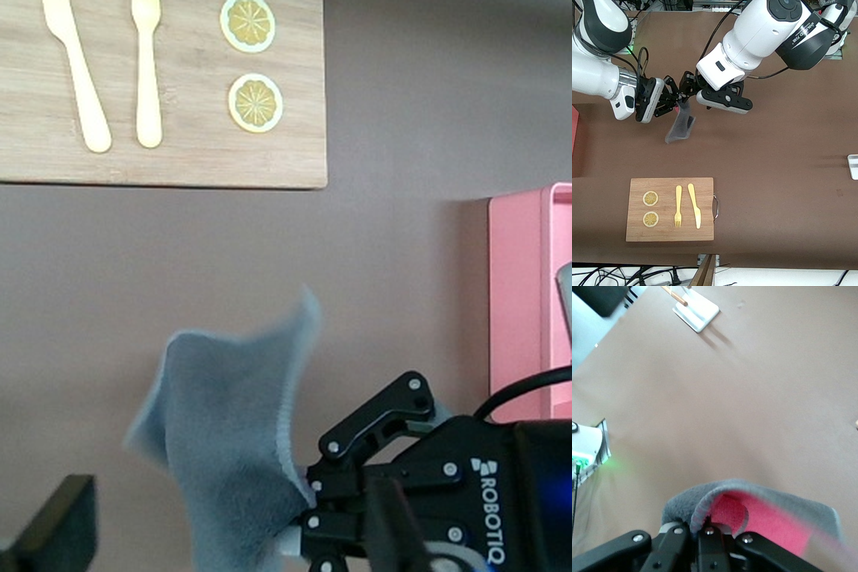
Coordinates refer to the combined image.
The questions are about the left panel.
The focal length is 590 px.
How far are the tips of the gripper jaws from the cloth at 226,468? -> Something like 5 cm.
